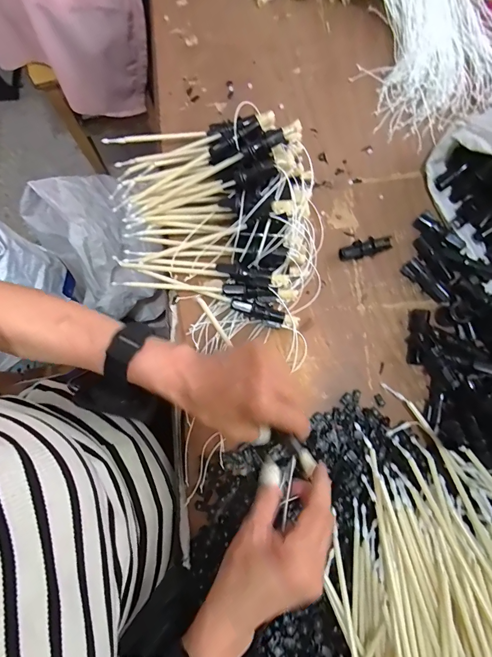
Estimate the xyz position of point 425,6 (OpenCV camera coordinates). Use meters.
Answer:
(0.239, -0.429, 0.461)

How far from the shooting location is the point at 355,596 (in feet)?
1.145

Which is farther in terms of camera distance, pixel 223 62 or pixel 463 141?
pixel 223 62

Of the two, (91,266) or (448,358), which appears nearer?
(448,358)

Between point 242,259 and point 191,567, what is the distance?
346 mm

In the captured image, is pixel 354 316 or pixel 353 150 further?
pixel 353 150

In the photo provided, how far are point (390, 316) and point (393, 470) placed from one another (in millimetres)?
181

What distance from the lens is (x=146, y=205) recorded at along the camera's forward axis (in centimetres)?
43.5

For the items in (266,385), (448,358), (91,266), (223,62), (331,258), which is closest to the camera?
(266,385)

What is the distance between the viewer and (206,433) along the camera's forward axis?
398 millimetres

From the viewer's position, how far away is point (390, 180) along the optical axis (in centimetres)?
47.3

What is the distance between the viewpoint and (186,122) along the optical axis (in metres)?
0.486

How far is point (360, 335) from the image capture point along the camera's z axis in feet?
1.418

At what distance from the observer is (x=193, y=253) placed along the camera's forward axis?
0.424m

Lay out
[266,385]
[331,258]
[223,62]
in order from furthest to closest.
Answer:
[223,62] → [331,258] → [266,385]

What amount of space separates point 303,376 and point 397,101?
1.334ft

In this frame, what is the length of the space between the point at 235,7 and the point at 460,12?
316mm

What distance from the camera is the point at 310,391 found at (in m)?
0.419

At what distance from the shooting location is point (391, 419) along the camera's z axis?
411mm

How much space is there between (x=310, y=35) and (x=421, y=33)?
0.153 m

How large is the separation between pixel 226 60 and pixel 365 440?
55.5 centimetres

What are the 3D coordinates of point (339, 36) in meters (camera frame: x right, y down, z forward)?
(0.139, -0.435, 0.516)

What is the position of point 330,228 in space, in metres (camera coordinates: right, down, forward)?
(0.113, -0.132, 0.459)
